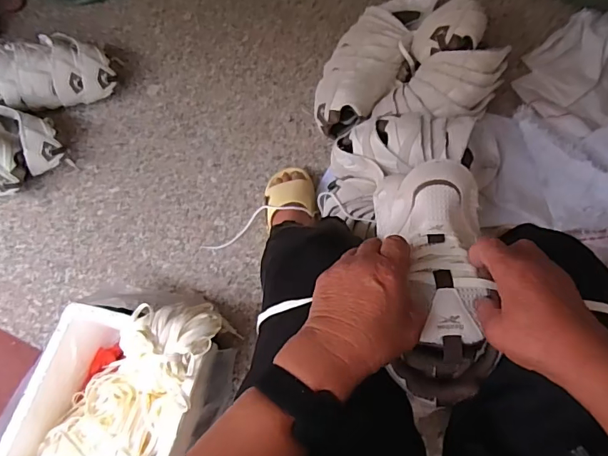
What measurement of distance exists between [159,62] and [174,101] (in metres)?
0.14

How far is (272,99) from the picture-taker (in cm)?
108.4

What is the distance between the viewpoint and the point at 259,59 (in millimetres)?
1134

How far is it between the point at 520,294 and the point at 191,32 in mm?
1117

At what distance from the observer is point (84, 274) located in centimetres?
95.1

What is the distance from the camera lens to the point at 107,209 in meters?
1.01

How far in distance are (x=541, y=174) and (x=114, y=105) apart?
0.97m

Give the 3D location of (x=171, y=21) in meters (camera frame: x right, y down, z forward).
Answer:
(-0.348, -0.542, 1.207)

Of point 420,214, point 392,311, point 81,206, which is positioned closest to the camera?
point 392,311

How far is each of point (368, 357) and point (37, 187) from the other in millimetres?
971

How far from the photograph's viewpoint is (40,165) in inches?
39.08

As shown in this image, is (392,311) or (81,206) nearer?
(392,311)

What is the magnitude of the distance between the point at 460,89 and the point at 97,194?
80.4 cm

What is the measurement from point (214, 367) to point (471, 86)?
0.71 meters

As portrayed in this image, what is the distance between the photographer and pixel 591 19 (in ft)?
3.45

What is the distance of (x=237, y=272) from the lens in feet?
3.04

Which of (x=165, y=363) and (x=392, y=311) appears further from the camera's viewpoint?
(x=165, y=363)

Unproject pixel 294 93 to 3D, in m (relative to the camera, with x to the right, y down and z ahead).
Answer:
(-0.021, -0.319, 1.086)

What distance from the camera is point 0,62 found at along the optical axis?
3.345 feet

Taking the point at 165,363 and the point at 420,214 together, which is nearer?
the point at 420,214

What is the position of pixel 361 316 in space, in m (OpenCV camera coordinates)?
(0.044, 0.067, 0.342)

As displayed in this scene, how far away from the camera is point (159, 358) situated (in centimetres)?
67.3

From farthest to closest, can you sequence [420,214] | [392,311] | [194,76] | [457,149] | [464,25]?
1. [194,76]
2. [464,25]
3. [457,149]
4. [420,214]
5. [392,311]
